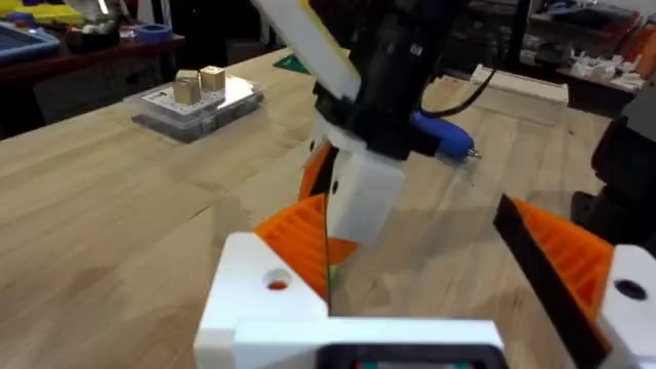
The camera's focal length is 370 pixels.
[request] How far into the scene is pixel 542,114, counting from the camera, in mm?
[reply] about 752mm
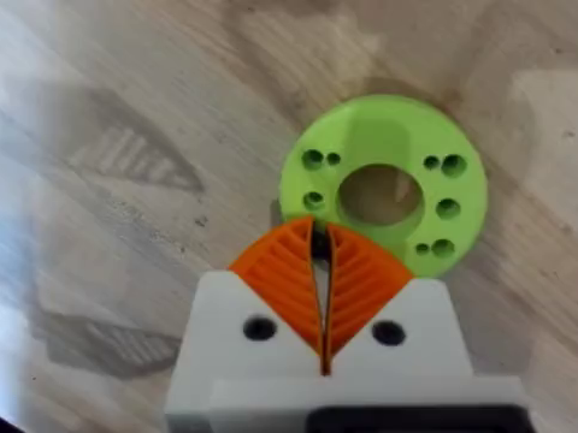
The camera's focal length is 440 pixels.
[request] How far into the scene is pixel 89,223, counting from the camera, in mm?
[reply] about 246mm
